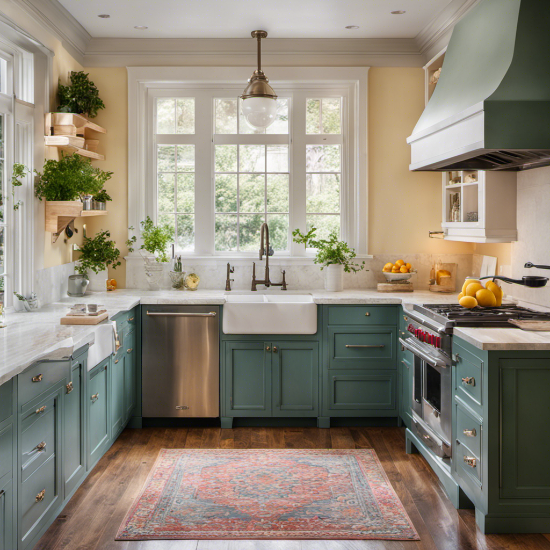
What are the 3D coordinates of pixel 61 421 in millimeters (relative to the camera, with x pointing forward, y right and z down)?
(2633, -974, 668)

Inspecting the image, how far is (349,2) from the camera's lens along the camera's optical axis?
12.4 ft

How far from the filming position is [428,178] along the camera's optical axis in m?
4.68

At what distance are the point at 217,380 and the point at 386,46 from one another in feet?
9.47

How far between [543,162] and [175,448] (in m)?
2.82

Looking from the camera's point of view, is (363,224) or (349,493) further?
(363,224)

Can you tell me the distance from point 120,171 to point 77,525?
2.82 m

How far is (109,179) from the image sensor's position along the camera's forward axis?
4.65m

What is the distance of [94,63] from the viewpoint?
4562 mm

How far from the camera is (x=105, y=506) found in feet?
9.55

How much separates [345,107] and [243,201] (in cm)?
112

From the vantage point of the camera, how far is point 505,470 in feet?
8.40

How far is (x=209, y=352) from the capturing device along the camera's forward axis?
160 inches

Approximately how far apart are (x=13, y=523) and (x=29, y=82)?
8.81 feet

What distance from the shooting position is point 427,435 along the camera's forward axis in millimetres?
3264

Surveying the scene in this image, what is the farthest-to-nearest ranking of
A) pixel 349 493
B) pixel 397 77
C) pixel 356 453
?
pixel 397 77
pixel 356 453
pixel 349 493

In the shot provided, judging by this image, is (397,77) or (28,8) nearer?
(28,8)

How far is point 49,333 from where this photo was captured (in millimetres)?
2811

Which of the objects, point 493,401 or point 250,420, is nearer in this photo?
point 493,401

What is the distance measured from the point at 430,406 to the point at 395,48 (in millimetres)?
2846

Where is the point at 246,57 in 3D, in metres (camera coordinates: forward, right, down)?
(4.55, -0.23, -1.71)

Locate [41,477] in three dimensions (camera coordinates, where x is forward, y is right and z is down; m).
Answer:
(2.44, -0.98, 0.86)

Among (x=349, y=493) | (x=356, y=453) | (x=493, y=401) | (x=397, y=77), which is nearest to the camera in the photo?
(x=493, y=401)
